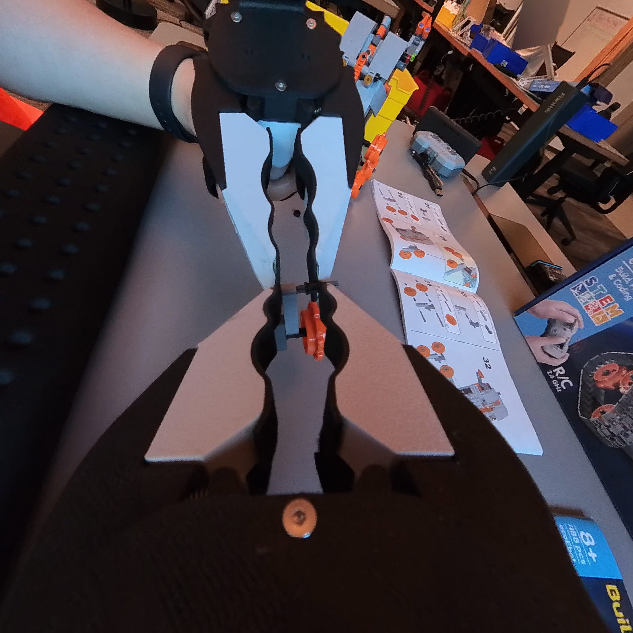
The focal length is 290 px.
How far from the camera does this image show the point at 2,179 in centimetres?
18.9

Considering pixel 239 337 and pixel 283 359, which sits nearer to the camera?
pixel 239 337

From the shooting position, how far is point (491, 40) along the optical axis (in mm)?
2197

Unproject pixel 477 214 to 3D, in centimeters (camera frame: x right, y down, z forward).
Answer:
(27.9, -17.6, 52.7)

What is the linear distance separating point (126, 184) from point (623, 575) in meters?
0.491

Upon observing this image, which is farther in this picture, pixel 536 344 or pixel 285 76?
pixel 536 344

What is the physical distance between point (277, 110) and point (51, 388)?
189 mm

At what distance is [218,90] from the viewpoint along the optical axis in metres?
0.150

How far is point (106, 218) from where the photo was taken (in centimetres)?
20.4

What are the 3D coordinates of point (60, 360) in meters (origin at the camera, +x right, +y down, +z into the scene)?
(-0.136, 0.024, 0.149)

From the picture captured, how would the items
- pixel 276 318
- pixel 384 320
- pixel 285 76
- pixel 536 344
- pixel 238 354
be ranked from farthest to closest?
pixel 536 344
pixel 384 320
pixel 285 76
pixel 276 318
pixel 238 354

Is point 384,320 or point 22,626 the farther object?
point 384,320

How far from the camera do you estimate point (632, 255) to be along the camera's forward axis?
28.4 cm

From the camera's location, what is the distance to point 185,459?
0.204ft

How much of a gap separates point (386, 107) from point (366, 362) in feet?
1.636

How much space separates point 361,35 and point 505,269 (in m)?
0.352

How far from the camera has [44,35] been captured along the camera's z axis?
0.696 feet

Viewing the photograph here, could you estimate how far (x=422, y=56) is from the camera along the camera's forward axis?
3454 millimetres

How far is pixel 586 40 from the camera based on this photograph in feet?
14.673

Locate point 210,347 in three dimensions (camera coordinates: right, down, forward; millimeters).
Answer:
(-35, 10, 93)

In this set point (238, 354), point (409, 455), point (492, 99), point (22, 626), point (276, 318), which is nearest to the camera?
point (22, 626)

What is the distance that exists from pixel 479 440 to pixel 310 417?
15.1 cm

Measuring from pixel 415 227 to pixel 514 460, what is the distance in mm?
382
